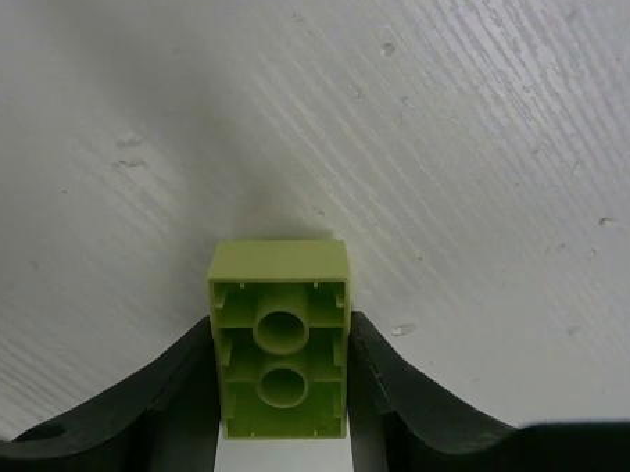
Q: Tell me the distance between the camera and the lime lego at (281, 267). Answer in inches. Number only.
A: 4.9
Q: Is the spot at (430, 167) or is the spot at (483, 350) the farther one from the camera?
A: spot at (483, 350)
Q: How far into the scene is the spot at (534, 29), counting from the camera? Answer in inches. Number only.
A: 4.8
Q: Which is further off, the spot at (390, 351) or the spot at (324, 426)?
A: spot at (324, 426)
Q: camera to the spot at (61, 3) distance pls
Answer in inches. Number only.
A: 4.6
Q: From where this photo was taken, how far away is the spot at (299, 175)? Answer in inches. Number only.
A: 5.3
